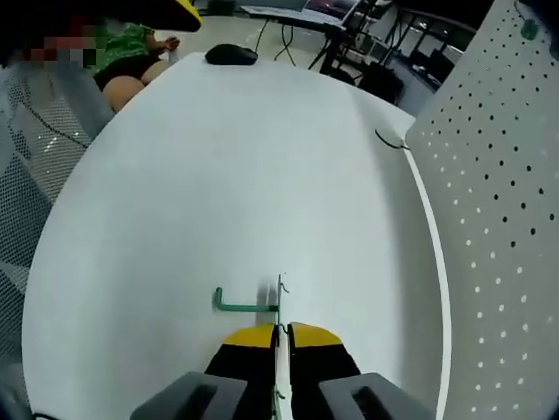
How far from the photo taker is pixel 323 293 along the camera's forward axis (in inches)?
5.72

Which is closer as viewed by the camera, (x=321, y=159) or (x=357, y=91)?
(x=321, y=159)

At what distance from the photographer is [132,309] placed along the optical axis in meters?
0.105

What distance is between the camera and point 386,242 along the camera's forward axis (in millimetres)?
185

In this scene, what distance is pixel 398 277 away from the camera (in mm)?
168

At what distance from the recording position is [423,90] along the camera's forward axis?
1.467m

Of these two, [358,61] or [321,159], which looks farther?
[358,61]

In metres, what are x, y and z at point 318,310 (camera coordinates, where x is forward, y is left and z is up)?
(0.137, -0.028, -0.072)

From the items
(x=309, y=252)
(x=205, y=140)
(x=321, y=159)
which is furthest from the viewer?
(x=321, y=159)

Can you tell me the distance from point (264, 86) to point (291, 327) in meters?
0.320

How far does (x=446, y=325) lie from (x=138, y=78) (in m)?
1.249

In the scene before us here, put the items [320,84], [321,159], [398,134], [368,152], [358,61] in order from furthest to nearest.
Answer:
[358,61]
[320,84]
[398,134]
[368,152]
[321,159]

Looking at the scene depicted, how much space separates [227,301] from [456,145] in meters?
0.296

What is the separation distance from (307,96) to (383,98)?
2.219 meters

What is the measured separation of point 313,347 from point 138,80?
1.110 metres

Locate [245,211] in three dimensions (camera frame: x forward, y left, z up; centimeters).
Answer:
(16.6, 2.7, -0.1)

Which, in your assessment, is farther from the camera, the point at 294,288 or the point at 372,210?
the point at 372,210

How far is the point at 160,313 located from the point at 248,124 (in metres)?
0.205

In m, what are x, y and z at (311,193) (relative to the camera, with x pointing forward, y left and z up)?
(0.192, -0.029, 0.015)

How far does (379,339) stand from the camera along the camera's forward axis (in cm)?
13.2

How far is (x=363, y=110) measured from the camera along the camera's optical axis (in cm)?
33.2

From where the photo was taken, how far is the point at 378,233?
18.8cm

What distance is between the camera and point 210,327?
115 mm
